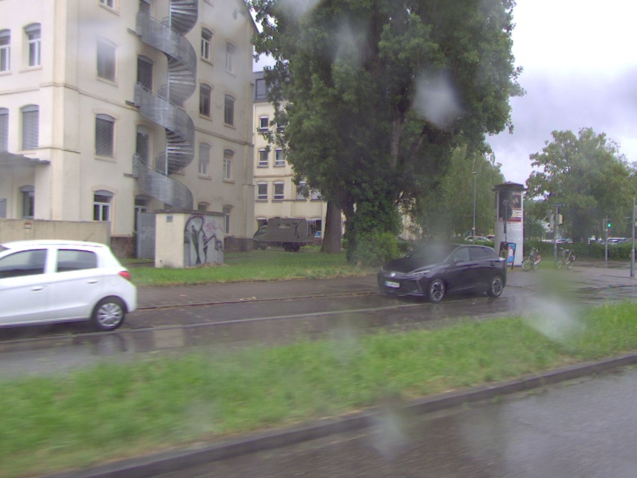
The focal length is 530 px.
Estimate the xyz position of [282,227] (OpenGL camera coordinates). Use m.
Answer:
(-3.54, 1.08, -51.76)

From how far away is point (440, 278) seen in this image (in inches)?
564

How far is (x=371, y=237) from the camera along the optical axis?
69.1 feet

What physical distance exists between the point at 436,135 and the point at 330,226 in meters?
15.8

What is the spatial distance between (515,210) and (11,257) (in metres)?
23.4

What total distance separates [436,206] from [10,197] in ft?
72.0

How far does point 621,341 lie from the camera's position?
730 cm

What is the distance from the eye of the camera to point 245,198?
3954 cm

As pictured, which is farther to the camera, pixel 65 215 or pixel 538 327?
pixel 65 215

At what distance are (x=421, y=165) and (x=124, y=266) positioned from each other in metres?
13.8

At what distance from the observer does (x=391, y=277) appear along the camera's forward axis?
46.9ft

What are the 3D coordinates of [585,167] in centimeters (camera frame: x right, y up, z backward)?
(2183, 561, -4389)

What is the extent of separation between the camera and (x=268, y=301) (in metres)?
12.7

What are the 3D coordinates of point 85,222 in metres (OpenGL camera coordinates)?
(-9.83, 0.68, -22.33)

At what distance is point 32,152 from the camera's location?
81.9 ft

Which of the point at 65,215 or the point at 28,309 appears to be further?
the point at 65,215

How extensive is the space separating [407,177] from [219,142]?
19.3 metres

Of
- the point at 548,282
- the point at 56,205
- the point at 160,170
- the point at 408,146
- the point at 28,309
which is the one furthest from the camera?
the point at 160,170

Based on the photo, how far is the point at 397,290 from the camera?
48.7 ft

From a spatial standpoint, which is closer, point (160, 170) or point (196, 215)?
point (196, 215)

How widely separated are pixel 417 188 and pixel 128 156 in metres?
16.2

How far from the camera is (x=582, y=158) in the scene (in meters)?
43.5

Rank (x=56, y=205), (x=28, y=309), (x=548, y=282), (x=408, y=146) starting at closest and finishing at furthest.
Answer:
(x=28, y=309)
(x=548, y=282)
(x=408, y=146)
(x=56, y=205)
